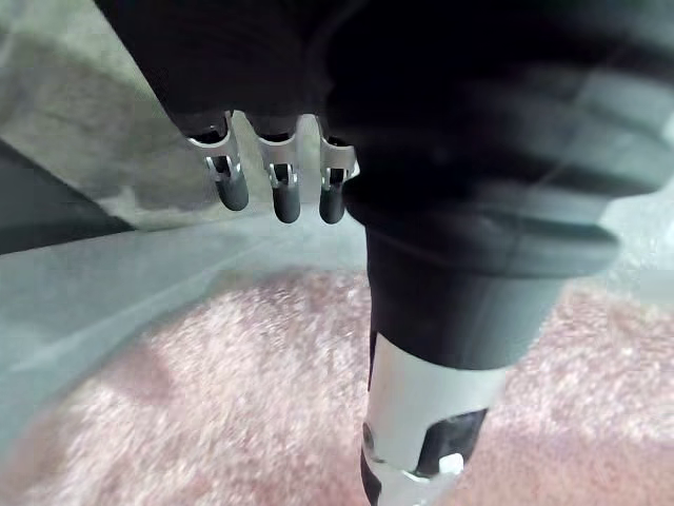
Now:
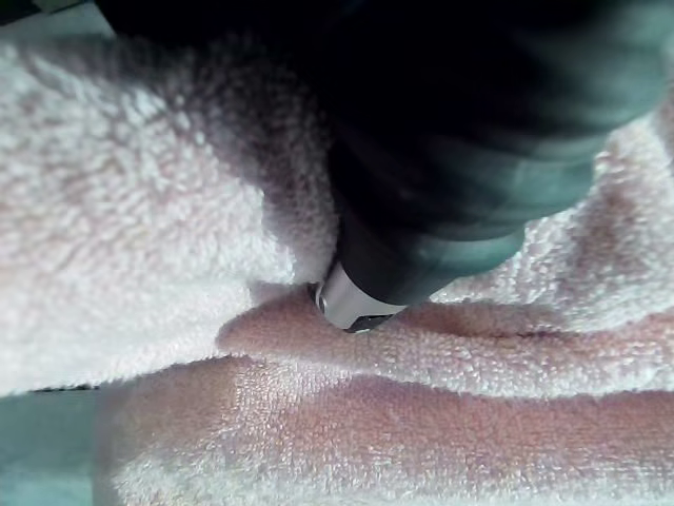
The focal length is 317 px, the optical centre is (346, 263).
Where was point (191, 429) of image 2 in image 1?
out of view
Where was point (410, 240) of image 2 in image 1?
moved
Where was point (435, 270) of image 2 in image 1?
moved
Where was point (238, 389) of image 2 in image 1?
out of view
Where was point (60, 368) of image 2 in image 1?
out of view
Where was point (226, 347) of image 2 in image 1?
out of view
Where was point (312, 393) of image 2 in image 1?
out of view
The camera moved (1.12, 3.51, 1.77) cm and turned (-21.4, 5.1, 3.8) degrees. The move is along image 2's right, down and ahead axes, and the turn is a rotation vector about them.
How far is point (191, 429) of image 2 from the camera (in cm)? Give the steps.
In image 1: out of view, so can't triangulate
Estimated depth ≈ 12.6 cm
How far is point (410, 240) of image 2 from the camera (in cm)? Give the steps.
In image 1: it moved, so can't triangulate
Estimated depth ≈ 7.2 cm
